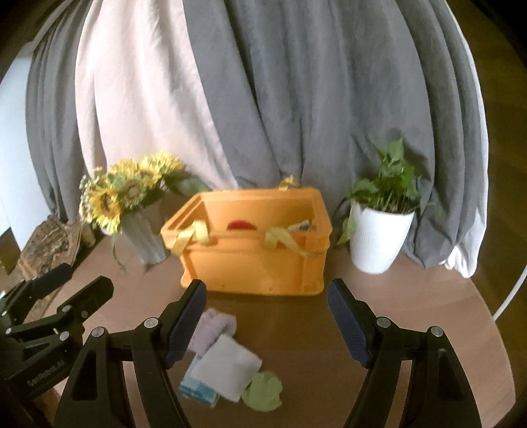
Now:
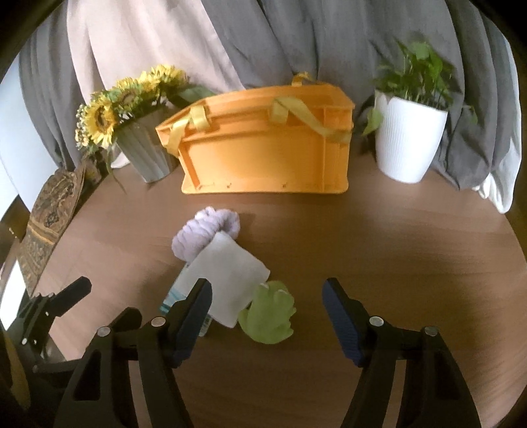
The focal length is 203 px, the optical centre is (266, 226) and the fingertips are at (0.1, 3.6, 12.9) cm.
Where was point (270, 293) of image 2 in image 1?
[265, 380]
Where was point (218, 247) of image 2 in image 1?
[222, 346]
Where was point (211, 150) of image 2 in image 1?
[210, 258]
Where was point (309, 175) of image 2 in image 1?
[291, 282]
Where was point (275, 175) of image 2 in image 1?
[263, 282]
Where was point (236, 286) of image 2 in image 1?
[238, 373]
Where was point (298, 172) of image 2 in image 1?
[282, 280]
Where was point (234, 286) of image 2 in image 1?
[236, 373]
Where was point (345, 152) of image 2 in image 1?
[321, 262]
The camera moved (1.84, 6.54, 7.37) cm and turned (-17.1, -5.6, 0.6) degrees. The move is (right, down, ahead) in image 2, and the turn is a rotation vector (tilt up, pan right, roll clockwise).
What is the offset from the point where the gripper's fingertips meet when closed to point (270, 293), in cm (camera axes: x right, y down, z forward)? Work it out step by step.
Same point in image 1: (265, 380)
Lens distortion: too large to triangulate
Estimated depth ≈ 17.1 cm
Right of the camera ≈ 0.3 cm
Down from the camera ≈ 5.8 cm
From the fingertips = (right, down, depth) - fingertips = (0.3, 5.8, 17.1) - (0.1, 3.6, 12.9) = (0.2, 2.2, 4.2) cm
Is that point where the fingertips would close? no
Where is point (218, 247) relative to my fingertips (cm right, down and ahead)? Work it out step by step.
Same point in image 1: (222, 346)
Lens distortion: too large to triangulate
Estimated depth ≈ 21.3 cm
Right of the camera ≈ -5.2 cm
Down from the camera ≈ 2.3 cm
From the fingertips = (right, down, depth) - fingertips = (-5.2, 2.3, 21.3) - (0.1, 3.6, 12.9) = (-5.3, -1.3, 8.4) cm
Is that point where the fingertips would close? no
